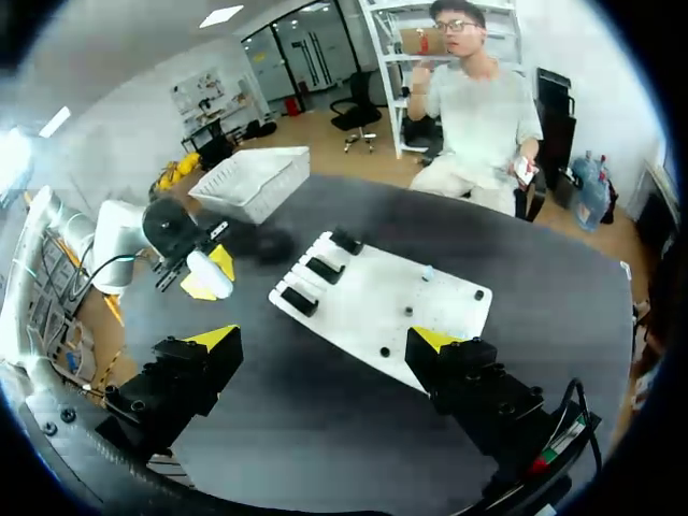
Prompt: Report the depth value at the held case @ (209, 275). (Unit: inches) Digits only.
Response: 7.5

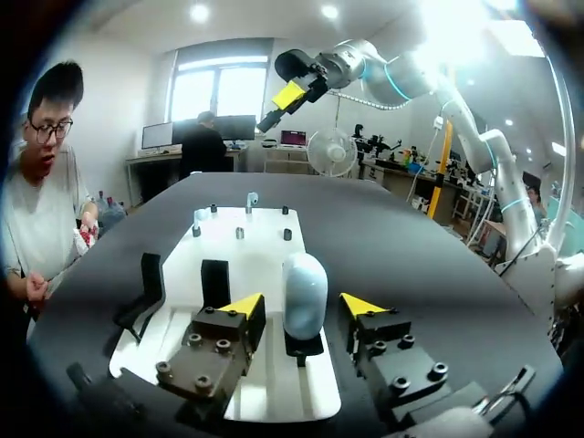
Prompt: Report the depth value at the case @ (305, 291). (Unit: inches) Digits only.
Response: 3.5

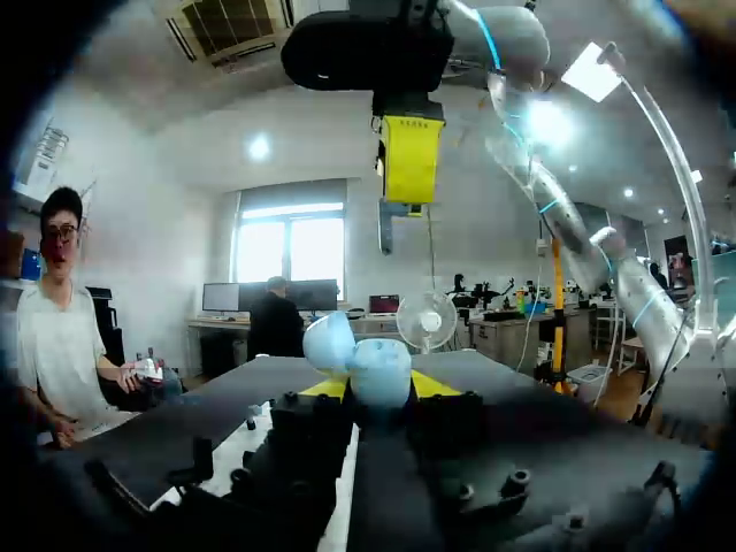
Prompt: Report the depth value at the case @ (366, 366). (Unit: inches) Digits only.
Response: 4.0

